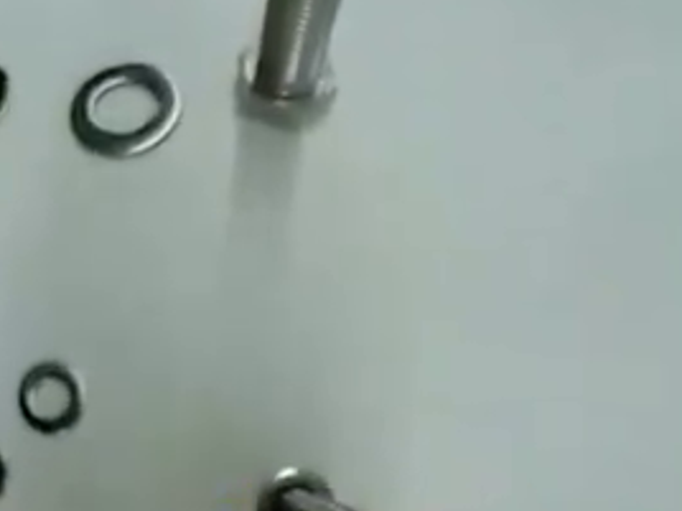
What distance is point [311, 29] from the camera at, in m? Looks like 0.13 meters.
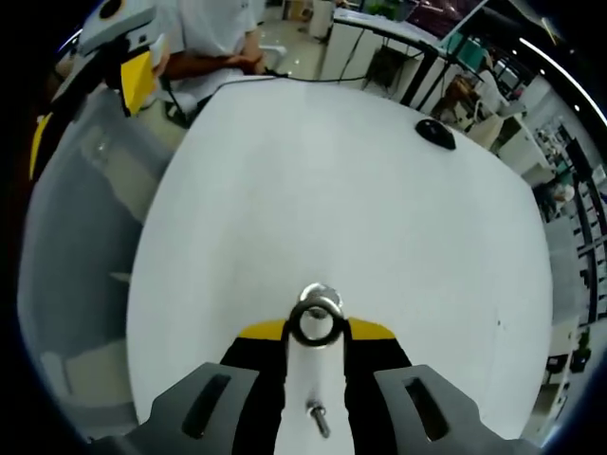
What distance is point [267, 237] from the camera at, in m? Looks like 0.22 meters.
